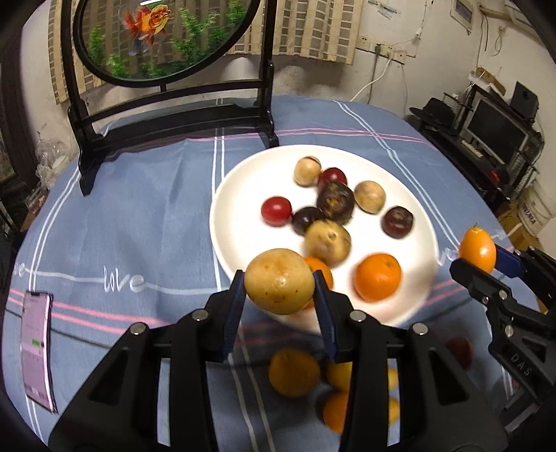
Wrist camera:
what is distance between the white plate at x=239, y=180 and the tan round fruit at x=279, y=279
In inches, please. 6.7
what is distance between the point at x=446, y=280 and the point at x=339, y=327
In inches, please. 8.7
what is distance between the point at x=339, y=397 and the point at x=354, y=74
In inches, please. 46.5
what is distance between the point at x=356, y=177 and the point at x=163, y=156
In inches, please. 12.0
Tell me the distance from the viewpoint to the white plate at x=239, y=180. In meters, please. 0.243
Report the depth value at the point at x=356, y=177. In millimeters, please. 286
